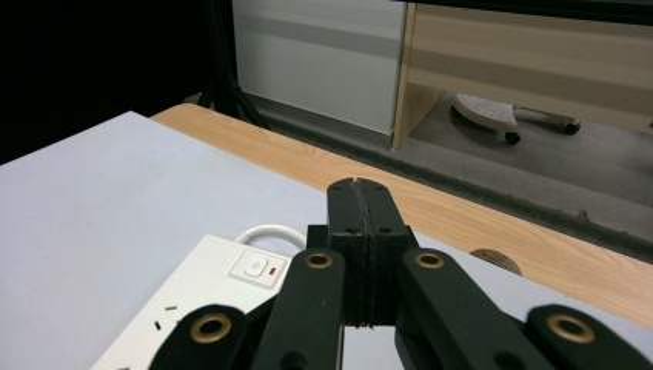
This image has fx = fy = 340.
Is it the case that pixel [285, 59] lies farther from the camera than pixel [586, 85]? yes
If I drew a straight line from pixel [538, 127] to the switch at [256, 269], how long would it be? approximately 6.2 ft
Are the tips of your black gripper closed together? Yes, the gripper tips are closed together.
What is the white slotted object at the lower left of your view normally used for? It is used to supply electricity to devices plugged into it.
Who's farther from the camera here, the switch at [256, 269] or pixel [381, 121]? pixel [381, 121]
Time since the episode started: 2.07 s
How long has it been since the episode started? 2.07 s
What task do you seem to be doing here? Possibly pressing a power strip's switch
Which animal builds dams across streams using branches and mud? The beaver
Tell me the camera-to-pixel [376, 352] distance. approximately 0.8 ft
